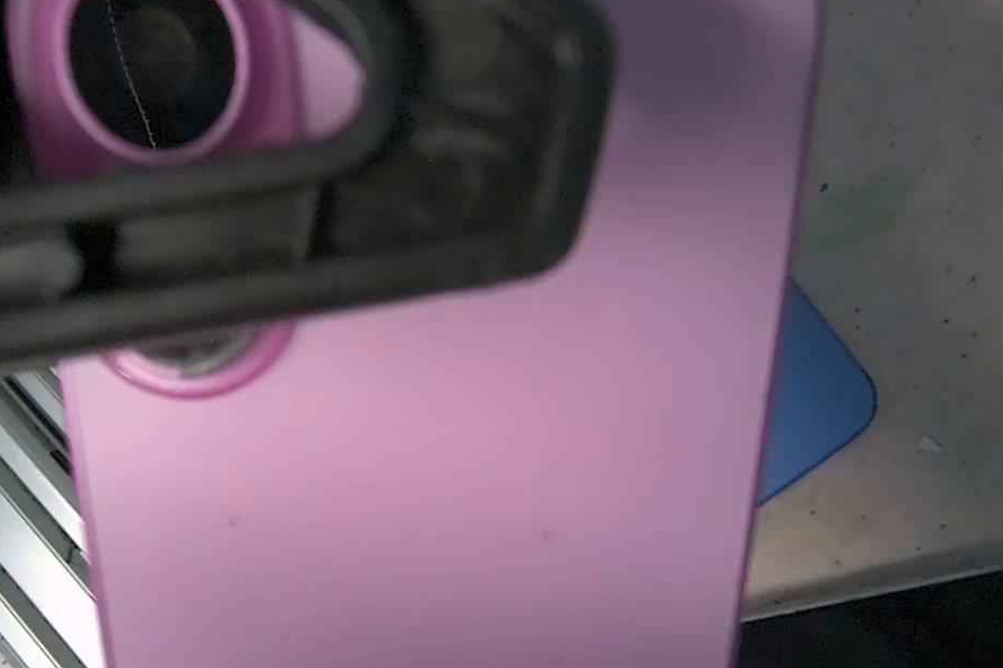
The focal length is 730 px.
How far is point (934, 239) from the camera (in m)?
0.21
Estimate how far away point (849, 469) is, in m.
0.22
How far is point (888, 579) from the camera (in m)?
0.22
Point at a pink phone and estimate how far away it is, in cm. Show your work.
Position in the image: (418, 511)
Opposite edges: (69, 405), (753, 500)
Span in the image = √((753 - 69)² + (500 - 405)²) = 691 px
Physical span ≈ 6.3 cm
Depth = focal length × physical span / span in the image = 730 × 6.3 / 691 = 6.7 cm
